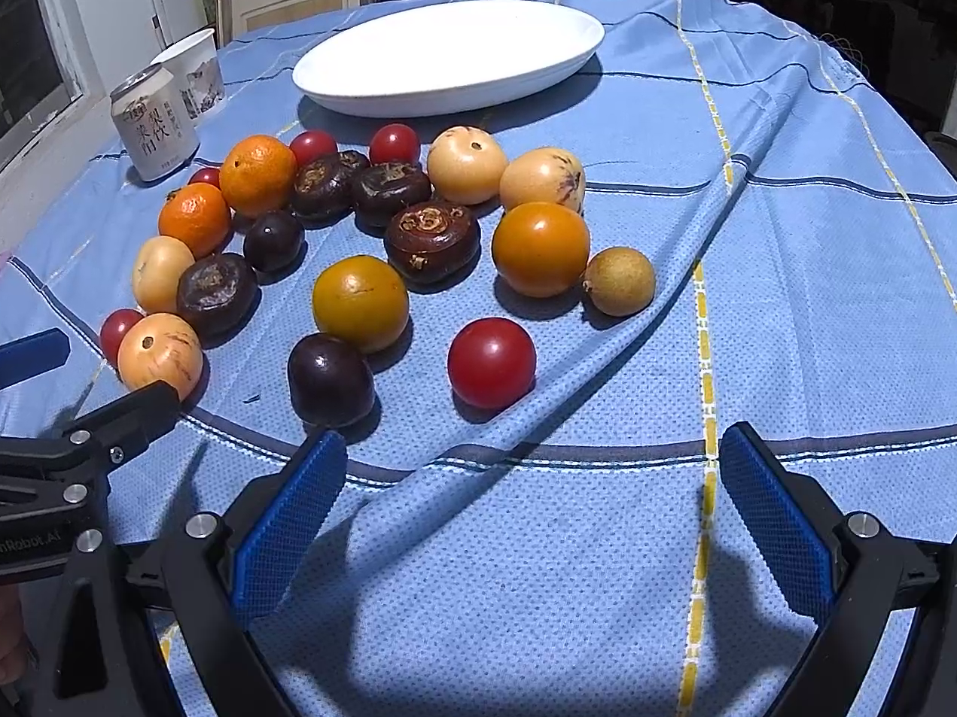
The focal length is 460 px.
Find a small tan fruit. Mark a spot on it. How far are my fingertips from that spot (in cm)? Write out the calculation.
Where the fingertips would meet: pixel (537, 425), depth ≈ 12.9 cm
Small tan fruit: pixel (620, 280), depth ≈ 16.5 cm
Ahead = object depth - fingertip depth = 16.5 - 12.9 = 3.6 cm
Right of the fingertips ≈ 3.0 cm
Down from the fingertips ≈ -4.3 cm
Distance = √(ahead² + right² + down²) = √(3.6² + 3.0² + (-4.3)²) = 6.4 cm
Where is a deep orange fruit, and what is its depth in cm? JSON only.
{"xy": [540, 248], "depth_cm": 16.7}
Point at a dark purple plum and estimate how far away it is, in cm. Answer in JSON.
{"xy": [330, 380], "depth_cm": 13.5}
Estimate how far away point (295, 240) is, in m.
0.199
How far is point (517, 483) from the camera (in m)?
0.138
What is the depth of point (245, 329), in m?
0.182
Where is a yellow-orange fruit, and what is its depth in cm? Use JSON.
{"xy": [360, 302], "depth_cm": 15.3}
